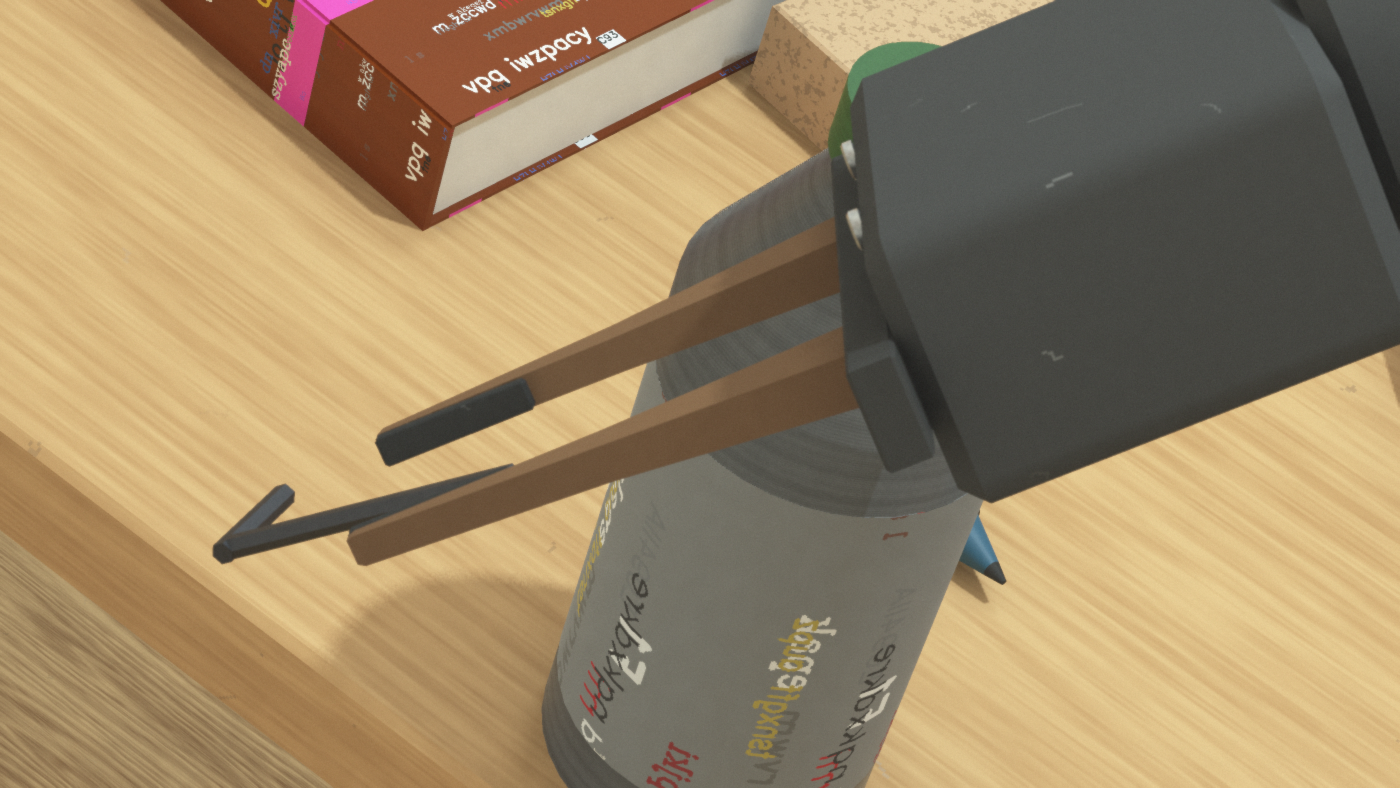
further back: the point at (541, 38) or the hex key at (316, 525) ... the point at (541, 38)
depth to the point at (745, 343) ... 682 millimeters
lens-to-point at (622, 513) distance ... 724 millimeters
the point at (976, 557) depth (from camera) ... 821 millimeters
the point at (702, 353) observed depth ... 687 millimeters
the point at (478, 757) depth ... 765 millimeters
